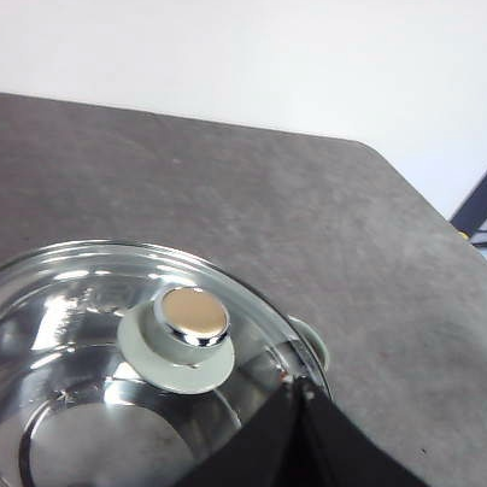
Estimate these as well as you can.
Find the lid and give the pixel. <50, 345>
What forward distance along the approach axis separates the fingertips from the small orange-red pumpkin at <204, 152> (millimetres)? I can't spot any small orange-red pumpkin.
